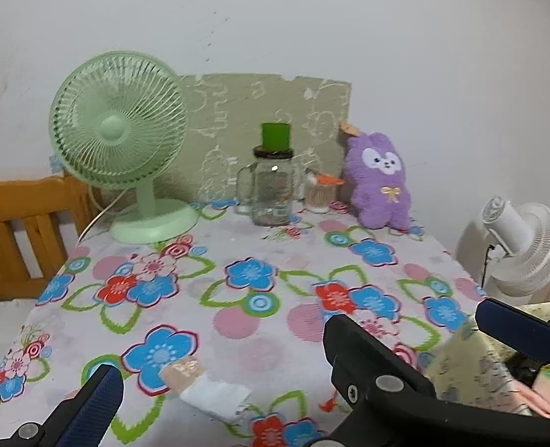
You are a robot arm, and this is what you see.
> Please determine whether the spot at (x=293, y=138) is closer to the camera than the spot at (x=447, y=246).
Yes.
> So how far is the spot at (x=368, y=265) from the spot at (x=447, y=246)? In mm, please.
Roughly 537 millimetres.
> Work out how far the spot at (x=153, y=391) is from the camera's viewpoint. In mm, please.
Roughly 232 millimetres.
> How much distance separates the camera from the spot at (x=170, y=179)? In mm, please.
Roughly 637 millimetres.
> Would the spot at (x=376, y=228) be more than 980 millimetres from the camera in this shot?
No.
